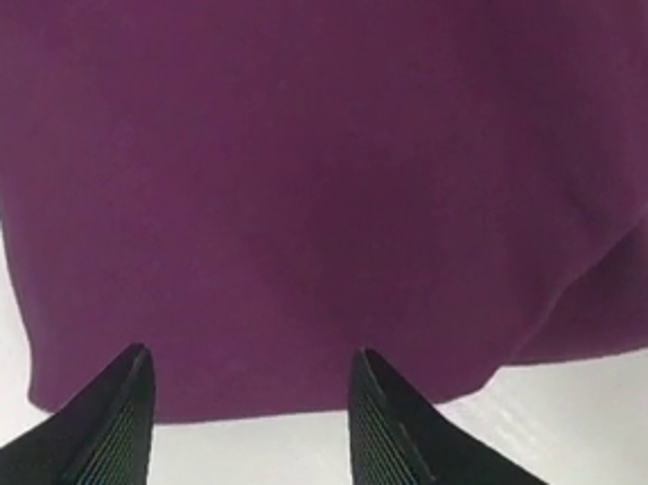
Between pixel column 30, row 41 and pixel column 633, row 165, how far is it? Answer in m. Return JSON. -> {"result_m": 0.187}
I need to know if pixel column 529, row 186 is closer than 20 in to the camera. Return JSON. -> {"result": true}
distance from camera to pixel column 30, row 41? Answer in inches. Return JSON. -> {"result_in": 11.0}
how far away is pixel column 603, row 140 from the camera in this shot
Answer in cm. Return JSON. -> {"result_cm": 22.8}
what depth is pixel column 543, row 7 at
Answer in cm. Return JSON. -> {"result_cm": 22.6}
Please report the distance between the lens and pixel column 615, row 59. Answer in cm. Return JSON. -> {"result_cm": 22.4}
